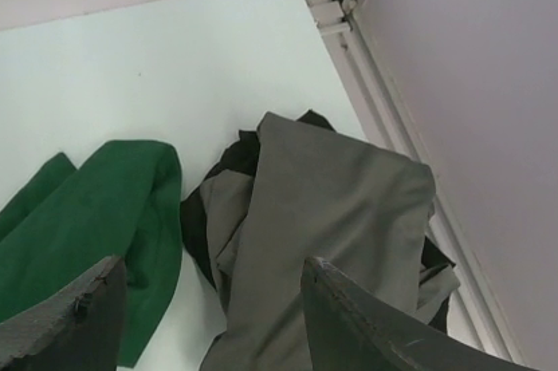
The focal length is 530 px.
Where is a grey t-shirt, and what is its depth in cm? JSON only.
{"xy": [326, 225], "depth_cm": 40.2}
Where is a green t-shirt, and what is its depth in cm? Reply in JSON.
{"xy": [97, 225], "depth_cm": 42.2}
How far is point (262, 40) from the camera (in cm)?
53.8
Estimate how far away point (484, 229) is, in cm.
50.8
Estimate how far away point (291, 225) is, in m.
0.39
